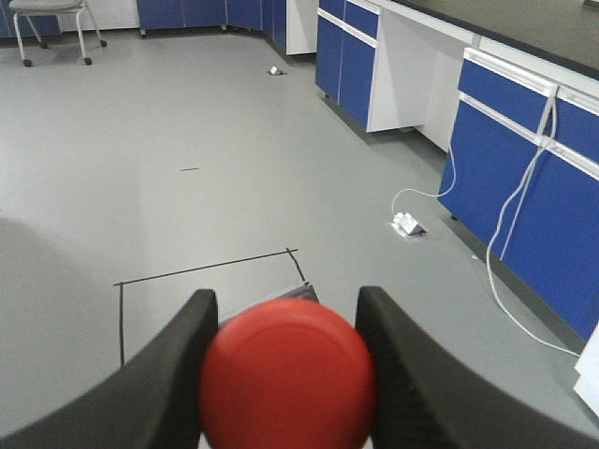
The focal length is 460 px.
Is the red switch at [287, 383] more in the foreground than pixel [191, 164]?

yep

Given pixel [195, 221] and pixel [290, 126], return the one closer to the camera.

pixel [195, 221]

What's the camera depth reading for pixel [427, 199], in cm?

~201 cm

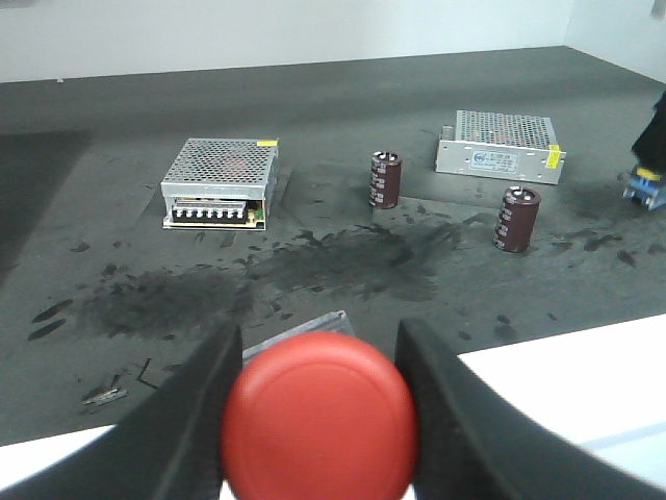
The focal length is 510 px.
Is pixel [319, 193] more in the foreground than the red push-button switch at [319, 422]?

nope

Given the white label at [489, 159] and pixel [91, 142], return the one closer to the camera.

the white label at [489, 159]

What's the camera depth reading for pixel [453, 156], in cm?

~57 cm

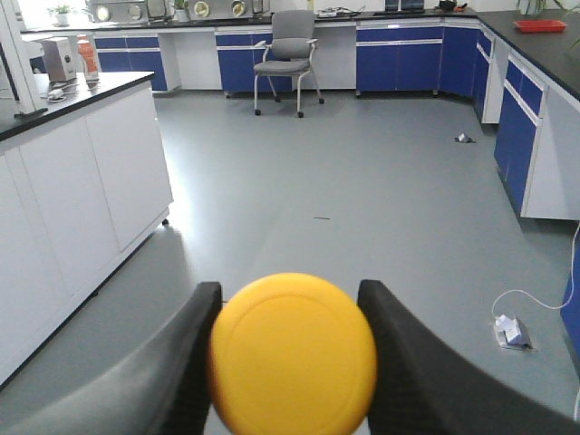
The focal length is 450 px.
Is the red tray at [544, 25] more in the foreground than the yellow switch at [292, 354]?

nope

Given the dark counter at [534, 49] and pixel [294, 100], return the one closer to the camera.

the dark counter at [534, 49]

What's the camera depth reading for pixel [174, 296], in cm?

~180 cm

